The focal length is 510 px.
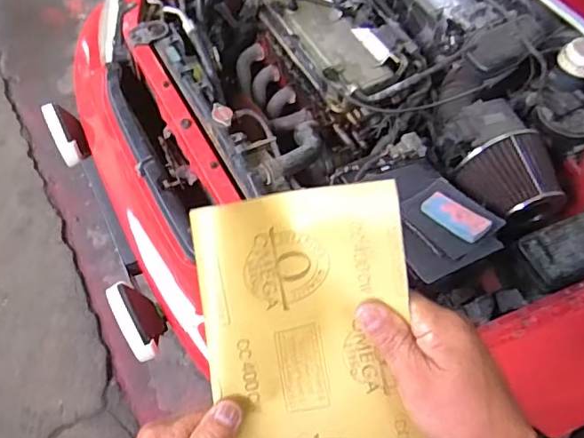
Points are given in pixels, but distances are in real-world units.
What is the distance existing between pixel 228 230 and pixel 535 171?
0.795 m

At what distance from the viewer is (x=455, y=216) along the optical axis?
0.893 meters

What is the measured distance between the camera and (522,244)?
0.886 metres

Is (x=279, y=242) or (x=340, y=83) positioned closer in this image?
(x=279, y=242)

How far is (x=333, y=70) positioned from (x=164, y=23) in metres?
0.426

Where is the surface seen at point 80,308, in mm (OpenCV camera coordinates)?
(-620, 263, 1431)

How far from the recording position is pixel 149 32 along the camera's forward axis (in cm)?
120.9

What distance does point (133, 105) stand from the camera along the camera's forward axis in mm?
1237

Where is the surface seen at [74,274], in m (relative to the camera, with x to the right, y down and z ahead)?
(-0.667, 0.168, 1.496)

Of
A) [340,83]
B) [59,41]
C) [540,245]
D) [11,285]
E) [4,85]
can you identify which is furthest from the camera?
[59,41]

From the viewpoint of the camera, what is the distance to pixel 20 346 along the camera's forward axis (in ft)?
4.383

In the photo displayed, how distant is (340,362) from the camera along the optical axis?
1.126ft

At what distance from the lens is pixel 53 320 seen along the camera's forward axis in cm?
139.2

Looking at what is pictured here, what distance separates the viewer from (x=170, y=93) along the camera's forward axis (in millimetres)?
1137

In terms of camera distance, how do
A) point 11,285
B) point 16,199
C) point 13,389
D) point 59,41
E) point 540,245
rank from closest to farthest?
point 540,245 → point 13,389 → point 11,285 → point 16,199 → point 59,41

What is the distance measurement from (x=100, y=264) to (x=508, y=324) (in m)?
1.155

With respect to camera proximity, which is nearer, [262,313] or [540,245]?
[262,313]

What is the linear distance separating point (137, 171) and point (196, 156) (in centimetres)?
16.0

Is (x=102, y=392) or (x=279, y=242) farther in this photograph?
(x=102, y=392)

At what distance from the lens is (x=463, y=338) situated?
32.0 cm

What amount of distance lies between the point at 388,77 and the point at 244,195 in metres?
0.423

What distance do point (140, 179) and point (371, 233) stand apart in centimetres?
88.1

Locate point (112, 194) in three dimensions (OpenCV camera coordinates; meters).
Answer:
(-0.420, -0.058, 1.159)
